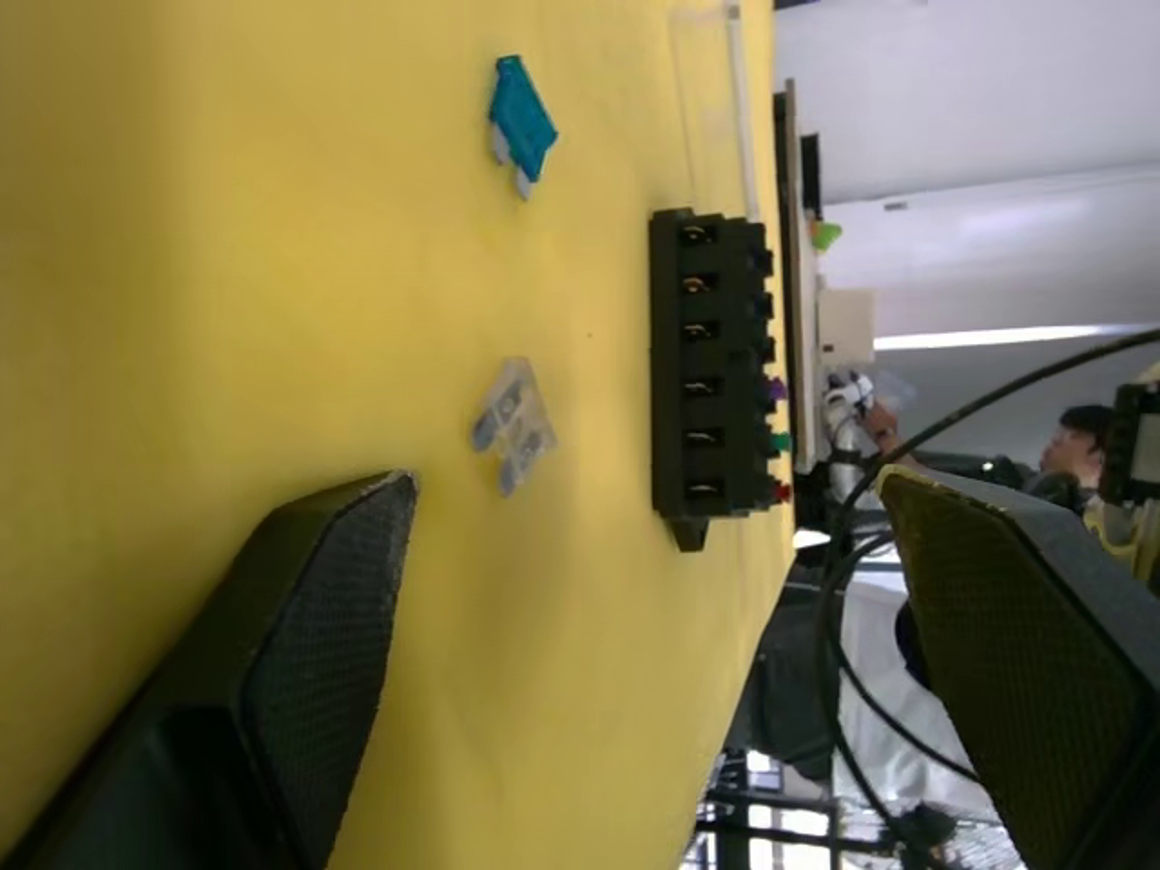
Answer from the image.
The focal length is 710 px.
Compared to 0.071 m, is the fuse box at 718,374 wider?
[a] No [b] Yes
a
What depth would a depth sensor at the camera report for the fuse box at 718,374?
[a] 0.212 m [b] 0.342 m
a
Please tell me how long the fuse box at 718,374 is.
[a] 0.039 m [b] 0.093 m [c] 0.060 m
b
